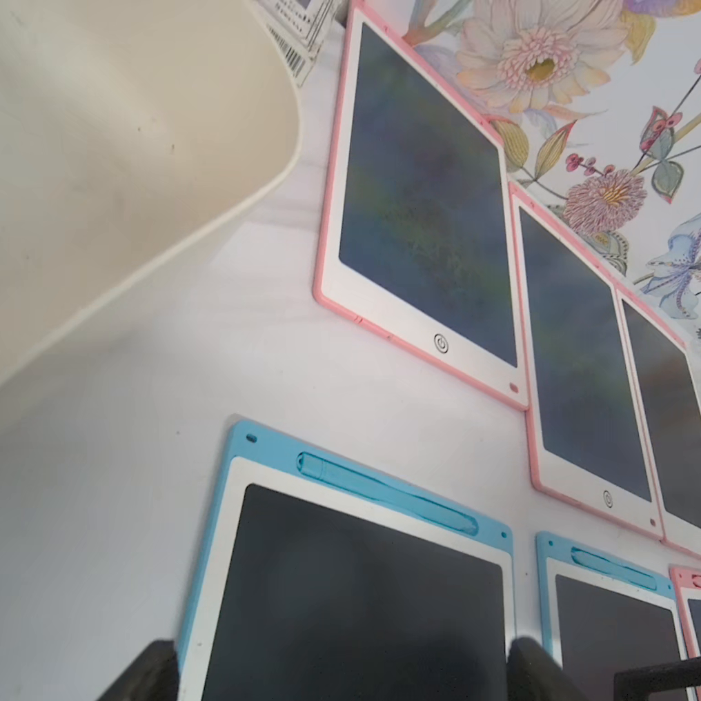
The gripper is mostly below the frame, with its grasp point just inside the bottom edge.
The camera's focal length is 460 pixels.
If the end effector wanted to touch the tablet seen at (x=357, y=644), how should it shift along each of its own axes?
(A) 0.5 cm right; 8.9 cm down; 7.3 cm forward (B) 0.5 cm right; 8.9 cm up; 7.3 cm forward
(A)
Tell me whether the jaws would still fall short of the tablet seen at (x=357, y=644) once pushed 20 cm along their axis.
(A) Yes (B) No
(B)
